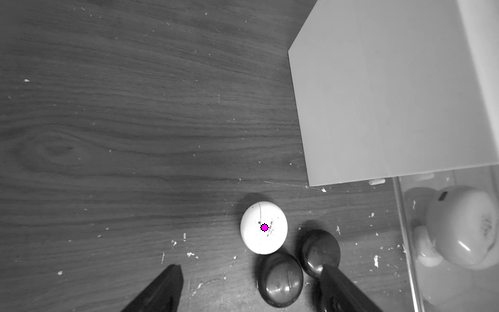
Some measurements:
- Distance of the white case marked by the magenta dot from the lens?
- 17.2 centimeters
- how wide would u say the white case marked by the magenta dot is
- 4.8 centimeters
